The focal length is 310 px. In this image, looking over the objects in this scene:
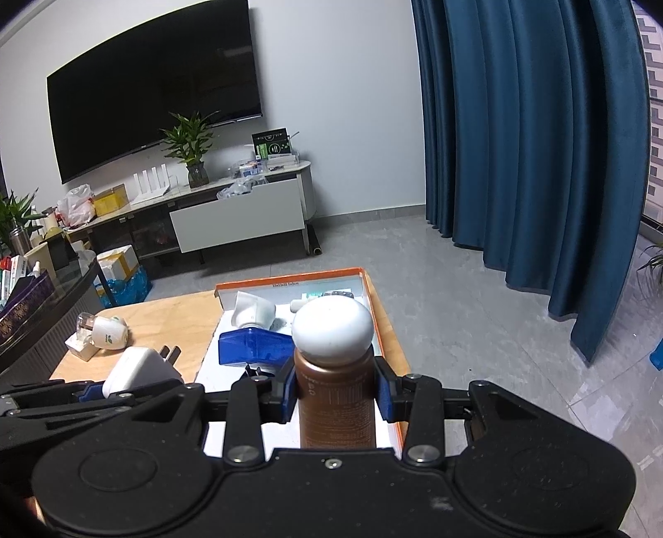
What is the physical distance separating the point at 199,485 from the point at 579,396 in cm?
96.4

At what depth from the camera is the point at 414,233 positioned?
5.514ft

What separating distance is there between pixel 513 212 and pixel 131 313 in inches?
51.75

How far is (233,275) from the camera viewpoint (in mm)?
1478

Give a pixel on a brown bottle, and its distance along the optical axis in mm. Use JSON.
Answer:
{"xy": [336, 405], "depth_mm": 113}

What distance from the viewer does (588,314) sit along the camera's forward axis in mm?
692

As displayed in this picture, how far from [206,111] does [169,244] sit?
751 millimetres

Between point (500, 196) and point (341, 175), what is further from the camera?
point (341, 175)

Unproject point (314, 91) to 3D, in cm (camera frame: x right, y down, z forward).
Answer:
(-10.9, -110.2, 144.3)

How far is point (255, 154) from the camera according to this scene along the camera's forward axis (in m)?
1.528

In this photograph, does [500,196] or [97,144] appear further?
[97,144]

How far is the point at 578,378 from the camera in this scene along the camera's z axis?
68.3 cm

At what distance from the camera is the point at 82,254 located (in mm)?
759

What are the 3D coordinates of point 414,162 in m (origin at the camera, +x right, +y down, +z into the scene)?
(0.487, -0.784, 1.712)

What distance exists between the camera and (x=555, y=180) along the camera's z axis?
0.813 m

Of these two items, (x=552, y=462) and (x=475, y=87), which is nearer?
(x=552, y=462)

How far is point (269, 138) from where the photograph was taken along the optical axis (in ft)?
4.835

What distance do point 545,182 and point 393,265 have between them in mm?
758
